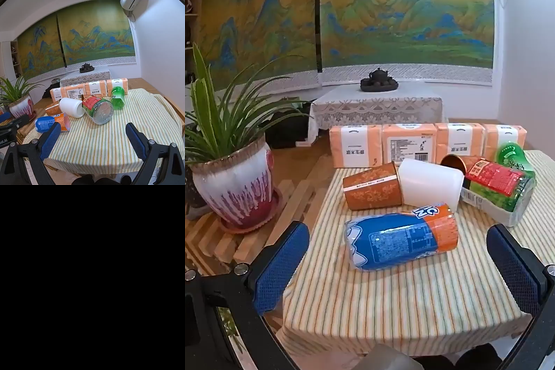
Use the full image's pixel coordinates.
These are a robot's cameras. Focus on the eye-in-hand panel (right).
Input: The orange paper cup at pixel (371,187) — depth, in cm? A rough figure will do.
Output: approximately 32 centimeters
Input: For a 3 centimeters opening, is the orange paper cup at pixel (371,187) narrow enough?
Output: no
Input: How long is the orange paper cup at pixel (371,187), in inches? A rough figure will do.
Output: approximately 3 inches
